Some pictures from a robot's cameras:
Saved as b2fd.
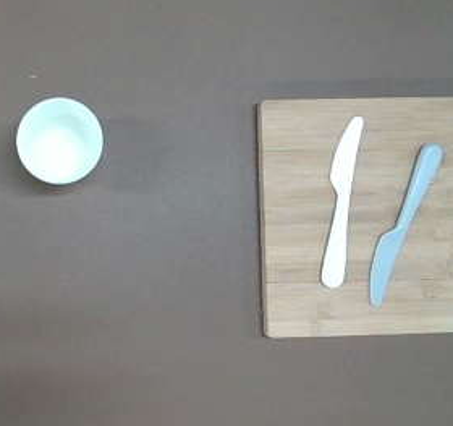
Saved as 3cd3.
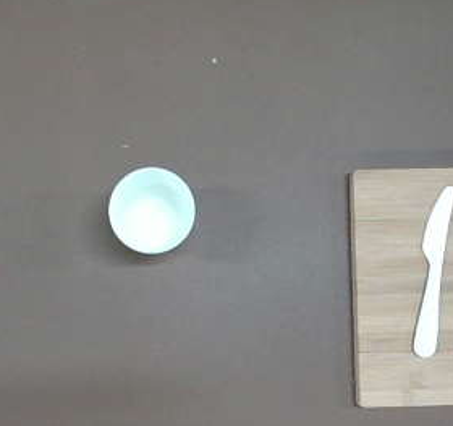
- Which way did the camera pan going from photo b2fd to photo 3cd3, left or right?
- Left.
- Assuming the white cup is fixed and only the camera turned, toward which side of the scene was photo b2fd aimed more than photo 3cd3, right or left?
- Right.
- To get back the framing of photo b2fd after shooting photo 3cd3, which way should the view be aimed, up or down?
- Down.
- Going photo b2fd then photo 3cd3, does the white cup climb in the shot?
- No.
